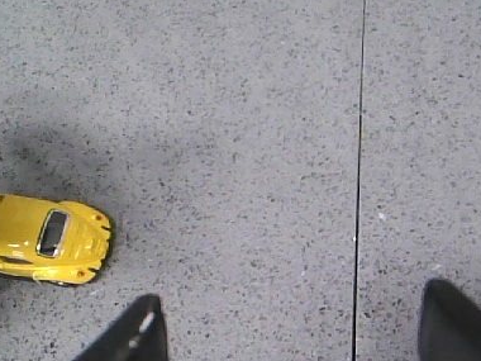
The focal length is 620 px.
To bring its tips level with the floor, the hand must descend 0.215 metres.
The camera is 0.333 metres above the floor.
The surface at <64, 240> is 0.028 metres above the floor.
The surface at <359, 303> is 0.000 metres above the floor.
